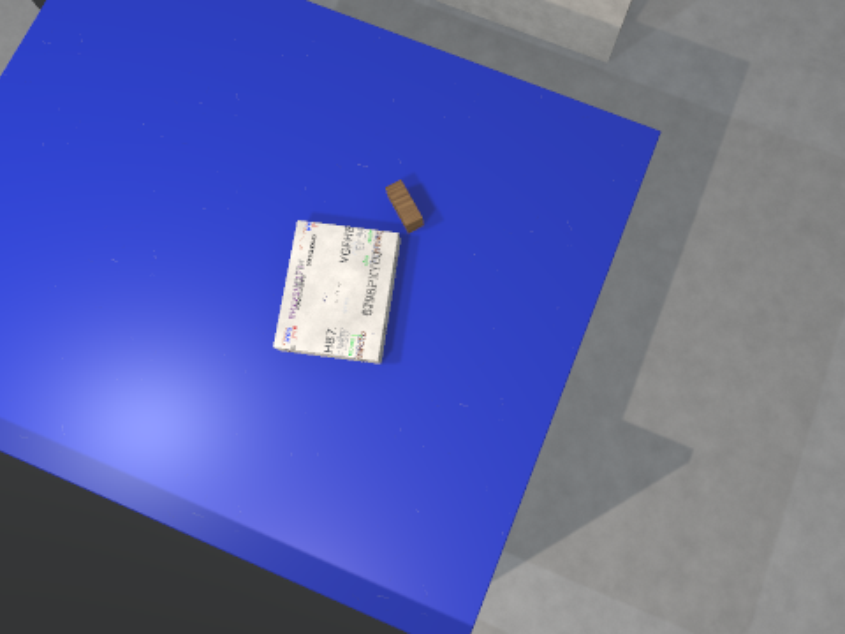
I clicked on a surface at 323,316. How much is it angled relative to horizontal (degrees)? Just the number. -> 0
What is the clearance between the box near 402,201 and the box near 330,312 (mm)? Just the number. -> 15
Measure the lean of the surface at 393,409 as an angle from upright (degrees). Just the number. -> 90
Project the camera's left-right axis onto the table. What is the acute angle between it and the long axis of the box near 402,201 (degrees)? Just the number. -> 62
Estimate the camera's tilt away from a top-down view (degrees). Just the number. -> 12
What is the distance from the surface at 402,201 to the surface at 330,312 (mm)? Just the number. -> 192
